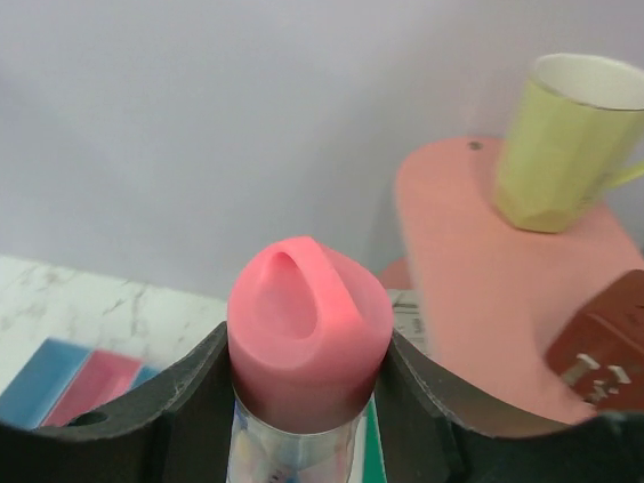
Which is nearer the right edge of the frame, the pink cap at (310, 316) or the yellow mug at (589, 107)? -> the yellow mug
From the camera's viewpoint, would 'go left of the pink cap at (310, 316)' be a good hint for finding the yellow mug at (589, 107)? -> no
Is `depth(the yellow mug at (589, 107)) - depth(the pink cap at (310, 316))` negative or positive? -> positive
